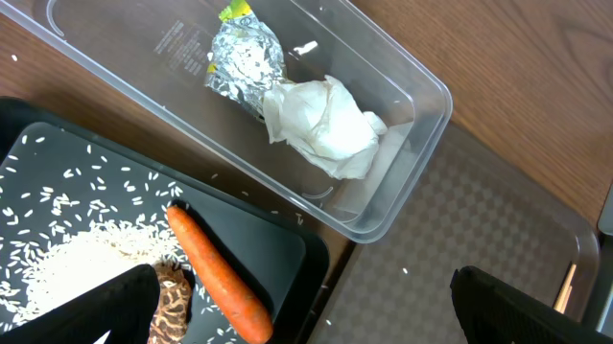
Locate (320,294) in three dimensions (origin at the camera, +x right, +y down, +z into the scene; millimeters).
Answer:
(14, 118, 298)

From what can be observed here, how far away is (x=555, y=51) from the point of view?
39.0cm

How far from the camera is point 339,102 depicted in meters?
0.272

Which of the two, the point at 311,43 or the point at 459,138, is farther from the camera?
the point at 459,138

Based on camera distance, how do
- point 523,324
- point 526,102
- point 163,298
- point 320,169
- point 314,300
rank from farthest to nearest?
point 526,102, point 320,169, point 314,300, point 163,298, point 523,324

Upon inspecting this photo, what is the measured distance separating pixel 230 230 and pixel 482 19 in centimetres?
36.7

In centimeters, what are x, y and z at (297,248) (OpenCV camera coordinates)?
(-0.8, 7.2, 29.2)

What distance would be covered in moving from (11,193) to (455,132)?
40.4cm

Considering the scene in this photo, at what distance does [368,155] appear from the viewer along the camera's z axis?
276mm

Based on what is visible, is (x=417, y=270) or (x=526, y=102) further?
(x=526, y=102)

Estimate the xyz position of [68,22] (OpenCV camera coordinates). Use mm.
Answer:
(-191, -120, 249)

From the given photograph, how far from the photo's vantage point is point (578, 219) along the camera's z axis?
15.02 inches

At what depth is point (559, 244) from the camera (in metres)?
0.376

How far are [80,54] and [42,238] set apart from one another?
0.478 feet

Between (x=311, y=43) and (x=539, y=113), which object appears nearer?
(x=311, y=43)

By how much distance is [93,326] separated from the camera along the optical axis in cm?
6.7

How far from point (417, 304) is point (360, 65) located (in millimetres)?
246

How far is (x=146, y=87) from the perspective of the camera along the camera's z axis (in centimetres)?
26.3

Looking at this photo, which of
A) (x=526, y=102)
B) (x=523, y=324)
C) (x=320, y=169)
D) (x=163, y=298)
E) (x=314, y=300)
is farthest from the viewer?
(x=526, y=102)

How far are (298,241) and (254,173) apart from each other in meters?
0.115

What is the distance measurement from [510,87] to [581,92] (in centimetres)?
11.7

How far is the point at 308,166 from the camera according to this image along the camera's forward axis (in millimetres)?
298

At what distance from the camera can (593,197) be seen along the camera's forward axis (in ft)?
1.306
